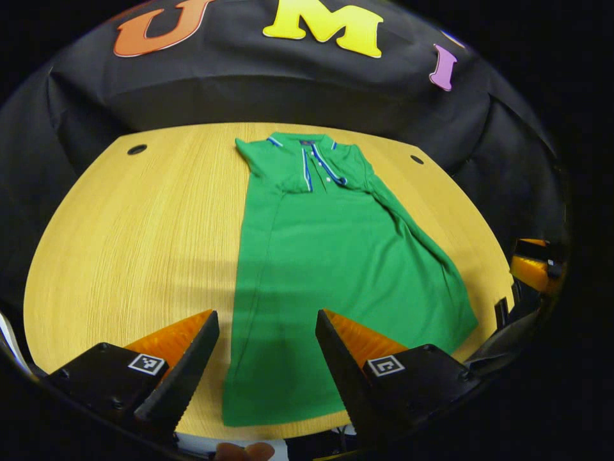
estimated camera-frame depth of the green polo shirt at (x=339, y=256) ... 9.9 in
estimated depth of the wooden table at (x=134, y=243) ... 7.7 in
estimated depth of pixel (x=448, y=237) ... 13.3 in
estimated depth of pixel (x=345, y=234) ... 10.9 in
